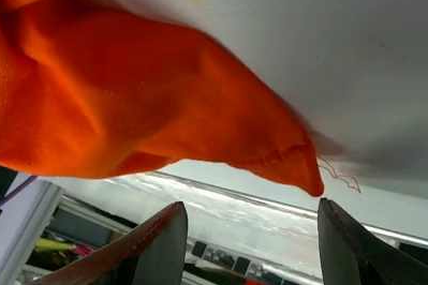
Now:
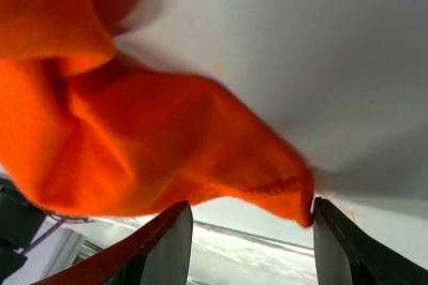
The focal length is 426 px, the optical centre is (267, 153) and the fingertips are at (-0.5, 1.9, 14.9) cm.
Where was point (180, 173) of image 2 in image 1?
[161, 133]
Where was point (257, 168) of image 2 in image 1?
[254, 134]
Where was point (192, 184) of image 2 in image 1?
[175, 146]
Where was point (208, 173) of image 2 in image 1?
[194, 135]
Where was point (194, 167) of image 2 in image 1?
[178, 128]
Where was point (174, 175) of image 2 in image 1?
[153, 135]
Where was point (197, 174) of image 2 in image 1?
[181, 135]
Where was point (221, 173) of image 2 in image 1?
[210, 136]
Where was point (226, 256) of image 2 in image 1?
[208, 211]
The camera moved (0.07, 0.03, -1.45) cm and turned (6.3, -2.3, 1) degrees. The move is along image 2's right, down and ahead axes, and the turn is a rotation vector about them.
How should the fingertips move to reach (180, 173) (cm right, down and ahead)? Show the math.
In image 1: (161, 133)
Lens distortion: small
Corrected for the turn = (161, 133) rotated by (-6.3, 2.3, -1) degrees = (179, 182)
Disparity in y = 182 - 173 = 9 px, too small to triangulate
Depth by eye ~ 13.3 cm
Right of the camera = (x - centre x) * depth / focal length = (180 - 267) * 13.3 / 426 = -2.7 cm
Down from the camera = (y - centre y) * depth / focal length = (173 - 153) * 13.3 / 426 = 0.6 cm
From the fingertips = (right, down, depth) - fingertips = (-2.7, 0.6, 13.3) - (-0.5, 1.9, 14.9) = (-2.2, -1.3, -1.6) cm
Between the fingers? no
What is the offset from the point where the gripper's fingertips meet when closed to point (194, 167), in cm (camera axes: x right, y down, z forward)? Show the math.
In image 1: (178, 128)
Lens distortion: small
Corrected for the turn = (178, 128) rotated by (-6.3, 2.3, -1) degrees = (196, 176)
Disparity in y = 176 - 167 = 9 px, too small to triangulate
Depth by eye ~ 13.4 cm
Right of the camera = (x - centre x) * depth / focal length = (194 - 267) * 13.4 / 426 = -2.3 cm
Down from the camera = (y - centre y) * depth / focal length = (167 - 153) * 13.4 / 426 = 0.4 cm
From the fingertips = (right, down, depth) - fingertips = (-2.3, 0.4, 13.4) - (-0.5, 1.9, 14.9) = (-1.8, -1.5, -1.5) cm
Between the fingers? no
